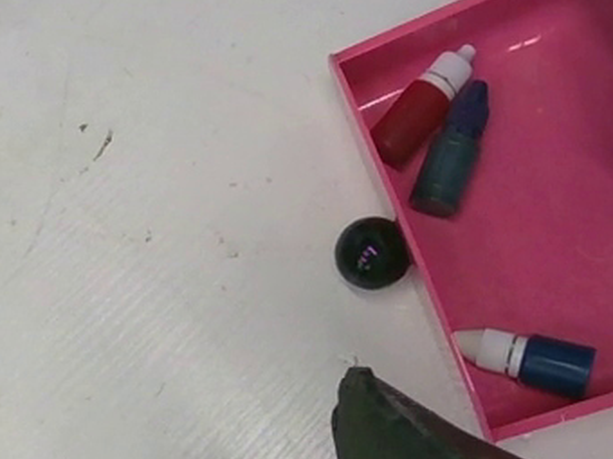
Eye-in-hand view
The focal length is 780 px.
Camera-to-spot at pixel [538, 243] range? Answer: 0.342 m
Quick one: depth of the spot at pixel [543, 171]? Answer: 0.351 m
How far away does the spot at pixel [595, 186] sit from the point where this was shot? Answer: 0.346 m
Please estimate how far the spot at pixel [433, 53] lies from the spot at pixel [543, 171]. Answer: 0.070 m
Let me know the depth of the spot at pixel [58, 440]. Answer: 0.336 m
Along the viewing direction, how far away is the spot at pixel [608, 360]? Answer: 0.322 m
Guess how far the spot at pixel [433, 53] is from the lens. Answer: 0.364 m
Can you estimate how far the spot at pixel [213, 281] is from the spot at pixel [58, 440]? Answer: 0.102 m
